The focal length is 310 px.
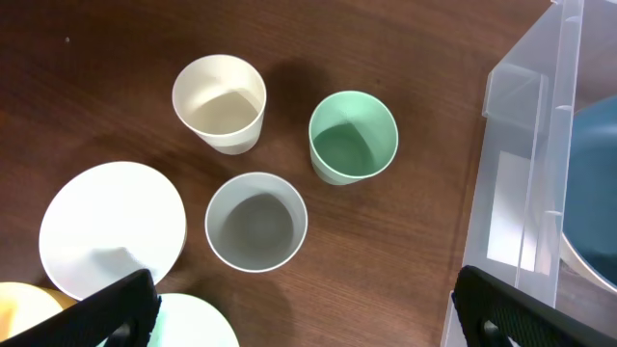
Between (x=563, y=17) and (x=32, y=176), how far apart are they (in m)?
0.511

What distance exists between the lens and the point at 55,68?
0.353 meters

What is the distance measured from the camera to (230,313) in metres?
0.303

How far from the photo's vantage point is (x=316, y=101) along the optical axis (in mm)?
366

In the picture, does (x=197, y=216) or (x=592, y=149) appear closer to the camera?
(x=197, y=216)

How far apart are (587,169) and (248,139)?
388 millimetres

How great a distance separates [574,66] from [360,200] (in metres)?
0.210

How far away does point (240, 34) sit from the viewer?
382mm

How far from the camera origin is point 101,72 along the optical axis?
0.356 meters

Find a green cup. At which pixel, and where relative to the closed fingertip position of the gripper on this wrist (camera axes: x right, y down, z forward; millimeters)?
(352, 137), offset (47, -74, 246)

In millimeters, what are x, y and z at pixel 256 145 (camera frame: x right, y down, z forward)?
(-59, -33, 347)

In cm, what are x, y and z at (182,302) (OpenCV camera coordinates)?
(-11.6, 11.7, 28.5)

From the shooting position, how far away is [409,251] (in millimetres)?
331

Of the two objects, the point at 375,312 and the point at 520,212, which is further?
the point at 375,312

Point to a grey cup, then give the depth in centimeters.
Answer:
(256, 222), 32.1 centimeters

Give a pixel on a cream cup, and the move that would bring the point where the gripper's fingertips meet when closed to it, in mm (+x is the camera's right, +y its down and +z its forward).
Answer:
[221, 102], offset (-91, -108, 229)

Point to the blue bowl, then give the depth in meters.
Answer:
(596,193), 0.355 meters

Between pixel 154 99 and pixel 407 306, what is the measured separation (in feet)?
1.156

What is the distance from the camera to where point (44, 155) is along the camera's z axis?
1.077 ft

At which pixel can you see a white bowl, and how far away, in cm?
(110, 229), 30.9 cm

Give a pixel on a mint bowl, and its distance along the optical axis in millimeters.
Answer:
[188,326], 294 millimeters

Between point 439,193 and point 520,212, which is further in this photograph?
point 439,193

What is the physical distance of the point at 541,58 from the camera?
0.883 ft
